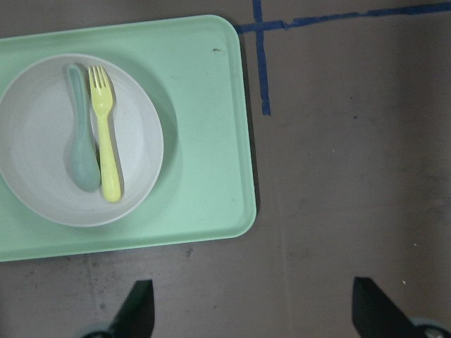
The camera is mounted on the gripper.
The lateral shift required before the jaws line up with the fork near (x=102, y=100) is 0.160 m to the left.
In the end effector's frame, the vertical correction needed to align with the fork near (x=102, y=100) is 0.113 m up.
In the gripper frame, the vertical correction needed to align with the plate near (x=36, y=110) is 0.101 m up.
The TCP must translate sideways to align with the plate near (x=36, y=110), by 0.243 m to the left.
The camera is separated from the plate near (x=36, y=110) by 0.396 m.
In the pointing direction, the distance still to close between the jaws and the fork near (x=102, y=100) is 0.241 m.
